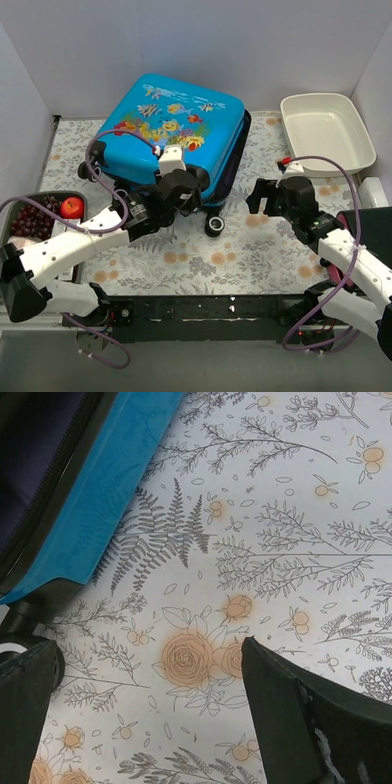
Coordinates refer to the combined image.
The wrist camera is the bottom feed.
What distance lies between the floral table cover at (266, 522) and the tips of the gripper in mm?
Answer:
The gap is 166 mm.
